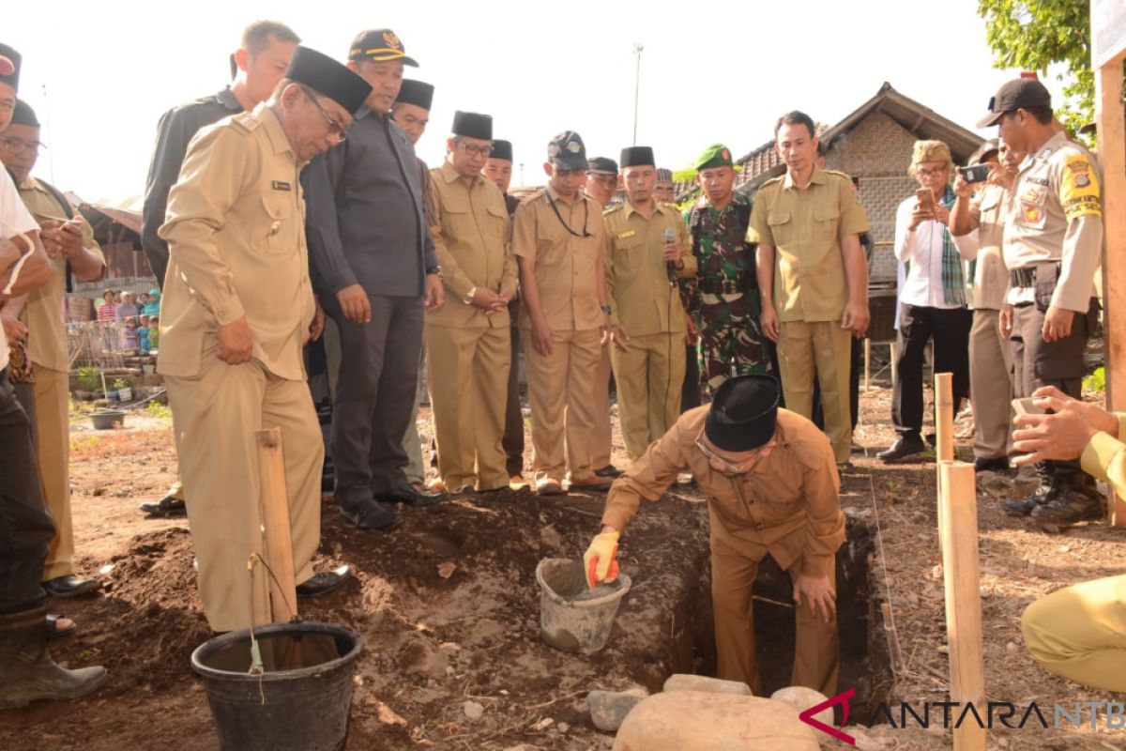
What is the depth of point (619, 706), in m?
3.141
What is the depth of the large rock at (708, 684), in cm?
329.3
